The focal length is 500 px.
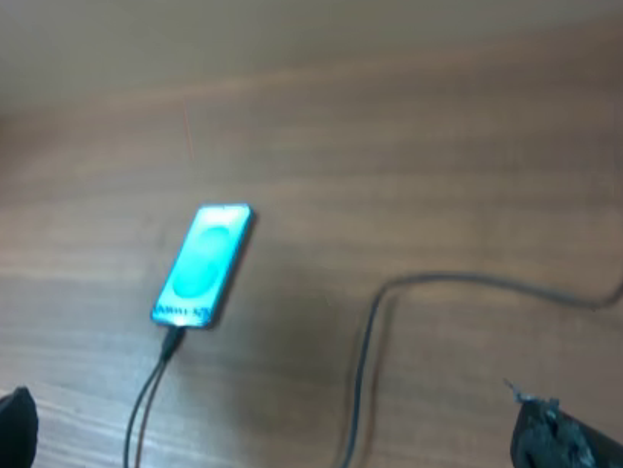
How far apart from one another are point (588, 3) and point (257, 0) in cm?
40.0

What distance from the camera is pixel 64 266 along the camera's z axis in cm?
57.4

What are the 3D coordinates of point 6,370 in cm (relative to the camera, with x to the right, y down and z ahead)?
(-31.4, 14.1, 48.6)

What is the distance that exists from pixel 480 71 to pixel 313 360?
403 mm

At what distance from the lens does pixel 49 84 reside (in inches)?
33.72

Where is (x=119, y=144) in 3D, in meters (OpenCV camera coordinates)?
(-0.291, -0.136, 0.734)

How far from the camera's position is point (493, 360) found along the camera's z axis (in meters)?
0.365

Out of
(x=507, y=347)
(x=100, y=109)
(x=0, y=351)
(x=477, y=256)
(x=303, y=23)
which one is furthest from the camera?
(x=100, y=109)

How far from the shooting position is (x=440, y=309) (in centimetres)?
40.4

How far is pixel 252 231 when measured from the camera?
1.718 ft

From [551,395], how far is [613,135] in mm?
269

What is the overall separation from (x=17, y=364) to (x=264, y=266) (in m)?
0.278

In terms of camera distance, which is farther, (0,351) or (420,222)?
(0,351)

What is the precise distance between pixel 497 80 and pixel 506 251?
0.249 metres

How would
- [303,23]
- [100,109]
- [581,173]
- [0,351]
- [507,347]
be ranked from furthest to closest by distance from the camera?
[100,109] > [303,23] > [0,351] > [581,173] > [507,347]

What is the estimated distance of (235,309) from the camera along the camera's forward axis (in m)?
0.461

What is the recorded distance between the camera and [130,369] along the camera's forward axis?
1.466ft

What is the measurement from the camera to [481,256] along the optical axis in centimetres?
42.7

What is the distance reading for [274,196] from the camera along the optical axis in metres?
0.552

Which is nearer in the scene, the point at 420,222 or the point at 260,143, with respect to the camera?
the point at 420,222

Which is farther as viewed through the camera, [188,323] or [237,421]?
[188,323]

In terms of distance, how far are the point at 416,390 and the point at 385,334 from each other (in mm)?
53

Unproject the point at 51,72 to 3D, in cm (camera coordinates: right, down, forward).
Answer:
(-45.7, -28.3, 83.7)
